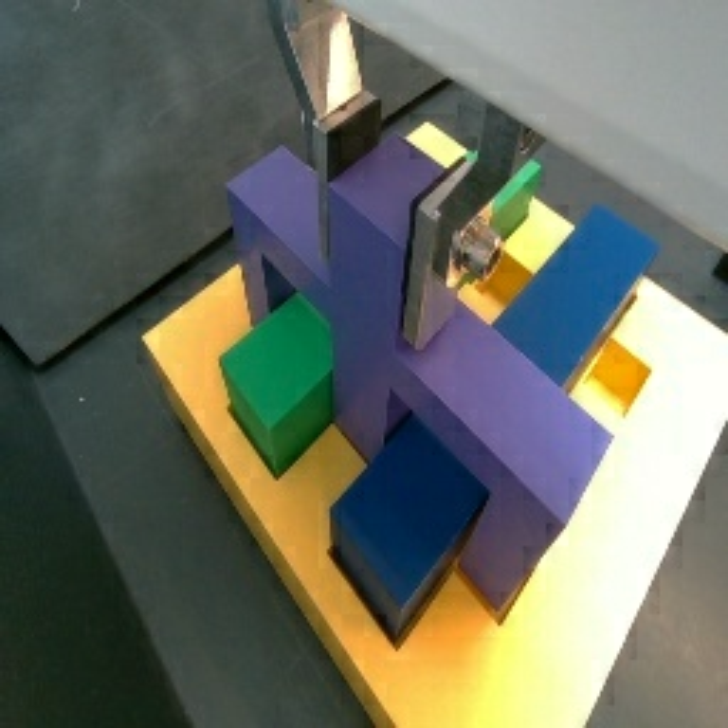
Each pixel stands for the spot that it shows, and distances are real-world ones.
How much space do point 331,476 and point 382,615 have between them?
0.165ft

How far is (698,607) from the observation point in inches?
8.76

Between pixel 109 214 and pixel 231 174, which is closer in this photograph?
pixel 109 214

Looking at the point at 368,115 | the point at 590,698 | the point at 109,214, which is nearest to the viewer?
the point at 368,115

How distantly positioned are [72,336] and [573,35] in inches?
12.48

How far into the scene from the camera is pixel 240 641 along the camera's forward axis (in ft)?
0.701

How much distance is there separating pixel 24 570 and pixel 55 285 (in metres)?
0.168

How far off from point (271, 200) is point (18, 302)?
0.201 m

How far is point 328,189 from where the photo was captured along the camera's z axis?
0.136 m

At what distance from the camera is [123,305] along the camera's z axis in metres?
0.316

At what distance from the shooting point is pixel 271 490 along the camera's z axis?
194 millimetres

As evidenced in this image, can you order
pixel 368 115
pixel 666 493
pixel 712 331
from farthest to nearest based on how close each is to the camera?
1. pixel 712 331
2. pixel 666 493
3. pixel 368 115

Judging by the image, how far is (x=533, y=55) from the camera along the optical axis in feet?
0.216

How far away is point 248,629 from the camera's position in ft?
0.708

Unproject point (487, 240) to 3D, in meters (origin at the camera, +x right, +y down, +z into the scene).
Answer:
(0.033, -0.024, 0.112)

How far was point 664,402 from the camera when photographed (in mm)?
215

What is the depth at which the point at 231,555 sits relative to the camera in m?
0.233

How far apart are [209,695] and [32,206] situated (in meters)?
0.244

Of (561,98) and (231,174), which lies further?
(231,174)

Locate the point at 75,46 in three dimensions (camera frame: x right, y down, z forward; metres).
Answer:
(-0.181, -0.155, 0.285)

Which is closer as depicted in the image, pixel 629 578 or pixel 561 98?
pixel 561 98

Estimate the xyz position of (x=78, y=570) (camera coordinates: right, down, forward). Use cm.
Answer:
(-12.4, 6.8, 19.8)

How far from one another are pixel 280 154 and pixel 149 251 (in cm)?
16.6
